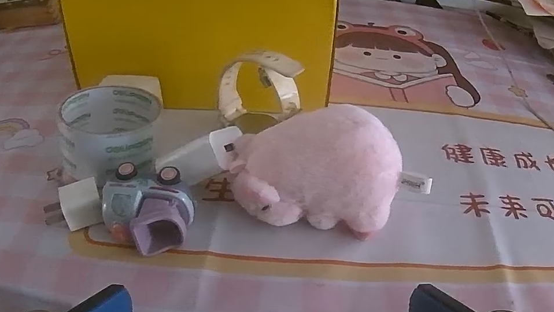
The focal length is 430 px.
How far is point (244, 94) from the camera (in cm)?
38.0
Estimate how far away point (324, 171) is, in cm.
25.2
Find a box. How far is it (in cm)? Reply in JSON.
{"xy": [172, 13], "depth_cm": 33.1}
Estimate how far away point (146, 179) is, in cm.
26.8
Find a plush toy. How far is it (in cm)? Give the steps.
Location: (329, 167)
Endpoints: (235, 153), (399, 178)
Size in the image = sqrt((399 - 235)**2 + (178 - 153)**2) = 166 px
Real size ~ 10.5 cm
Depth = focal length * real size / size in the image = 430 * 10.5 / 166 = 27.2 cm
